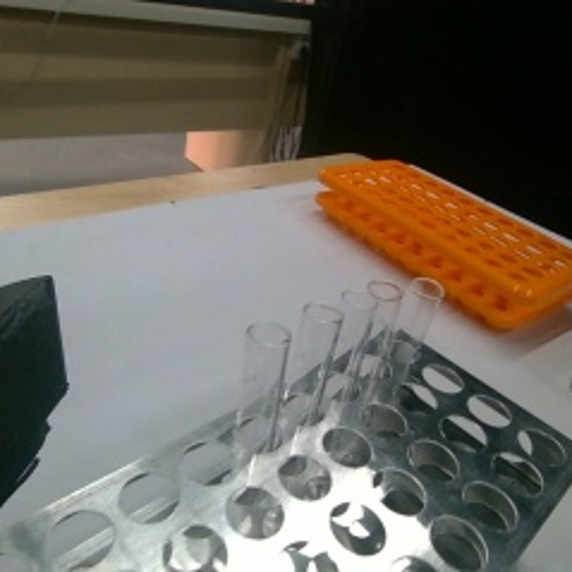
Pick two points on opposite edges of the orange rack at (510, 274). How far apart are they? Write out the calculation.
Actual size ~ 24.4 cm
Opposite edges: (321, 173), (561, 303)
Apparent size = sqrt((561 - 321)**2 + (303 - 173)**2) = 273 px
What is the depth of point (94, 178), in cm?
214.9
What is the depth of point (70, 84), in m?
1.535
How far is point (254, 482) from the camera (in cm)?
17.3
